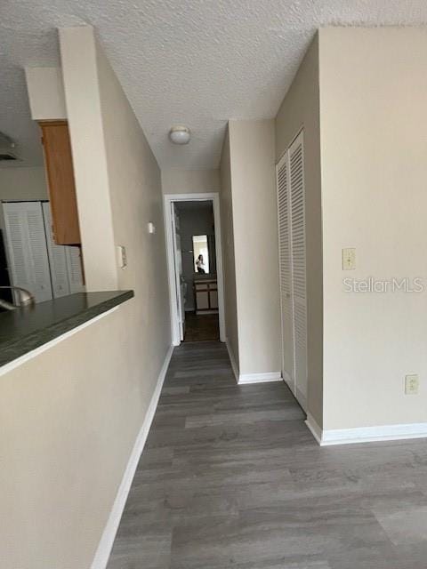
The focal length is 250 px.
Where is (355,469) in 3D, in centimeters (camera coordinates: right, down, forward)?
(80, 105, 143)

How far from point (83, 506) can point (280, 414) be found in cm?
144

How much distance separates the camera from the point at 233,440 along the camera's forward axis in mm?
1715

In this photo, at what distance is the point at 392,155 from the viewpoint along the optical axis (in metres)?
1.47

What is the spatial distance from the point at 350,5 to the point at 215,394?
2676mm

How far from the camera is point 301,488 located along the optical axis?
1333 mm

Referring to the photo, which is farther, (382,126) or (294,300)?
(294,300)

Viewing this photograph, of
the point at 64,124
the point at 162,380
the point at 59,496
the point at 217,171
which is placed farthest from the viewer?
the point at 217,171

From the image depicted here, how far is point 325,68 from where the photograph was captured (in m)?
1.39

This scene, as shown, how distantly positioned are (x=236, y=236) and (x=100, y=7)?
5.23 ft

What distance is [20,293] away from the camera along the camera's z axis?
1194mm

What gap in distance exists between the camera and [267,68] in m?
1.62

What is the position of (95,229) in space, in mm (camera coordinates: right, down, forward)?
(-629, -292, 1356)

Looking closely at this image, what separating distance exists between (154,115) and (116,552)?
8.95ft

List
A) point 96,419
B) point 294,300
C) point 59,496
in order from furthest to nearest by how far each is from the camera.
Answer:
point 294,300 → point 96,419 → point 59,496

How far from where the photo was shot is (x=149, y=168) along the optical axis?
2652 millimetres

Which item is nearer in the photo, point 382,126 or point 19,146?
point 382,126

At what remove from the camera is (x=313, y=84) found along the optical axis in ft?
4.83

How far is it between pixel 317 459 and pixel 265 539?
571 mm

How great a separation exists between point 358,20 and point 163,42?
1.05m

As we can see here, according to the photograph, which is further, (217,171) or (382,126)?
(217,171)

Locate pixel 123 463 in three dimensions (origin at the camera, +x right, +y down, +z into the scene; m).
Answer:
(-0.49, 0.97, 1.38)

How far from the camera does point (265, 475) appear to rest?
4.68ft
